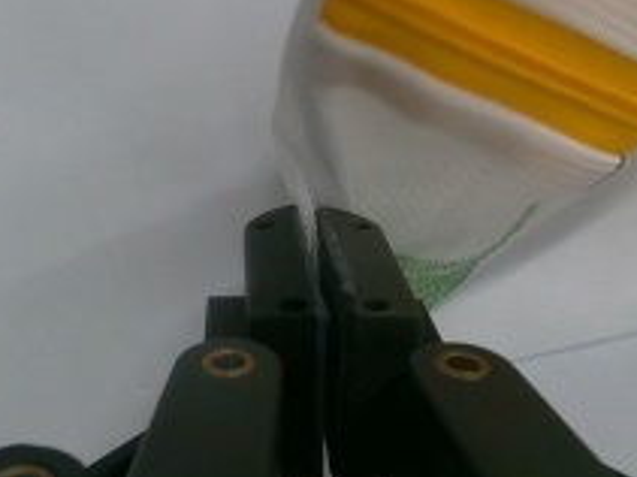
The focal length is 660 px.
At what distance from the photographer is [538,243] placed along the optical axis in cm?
13.0

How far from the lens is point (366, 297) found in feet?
0.278

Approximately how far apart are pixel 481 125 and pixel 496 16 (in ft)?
0.096

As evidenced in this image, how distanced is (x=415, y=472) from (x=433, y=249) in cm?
5.5

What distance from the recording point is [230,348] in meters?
0.079

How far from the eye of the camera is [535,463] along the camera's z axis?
2.45 inches

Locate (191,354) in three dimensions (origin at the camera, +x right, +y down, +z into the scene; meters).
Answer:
(-0.015, 0.014, 0.078)

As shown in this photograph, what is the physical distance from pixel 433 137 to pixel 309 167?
0.023m

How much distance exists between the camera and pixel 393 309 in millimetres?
82

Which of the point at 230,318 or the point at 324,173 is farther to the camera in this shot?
the point at 324,173

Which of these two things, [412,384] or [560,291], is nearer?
[412,384]

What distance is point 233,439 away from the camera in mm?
64

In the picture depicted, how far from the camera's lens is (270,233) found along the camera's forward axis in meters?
0.103

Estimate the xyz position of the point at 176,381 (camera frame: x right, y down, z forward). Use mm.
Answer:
(-16, 16, 73)

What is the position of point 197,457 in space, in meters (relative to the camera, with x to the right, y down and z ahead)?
(-0.012, 0.021, 0.061)

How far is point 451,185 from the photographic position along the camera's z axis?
12.3 cm

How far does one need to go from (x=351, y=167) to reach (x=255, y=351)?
0.173 ft

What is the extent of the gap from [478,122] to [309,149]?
0.030 m

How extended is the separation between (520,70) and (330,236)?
49 millimetres

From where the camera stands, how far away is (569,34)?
0.130 meters
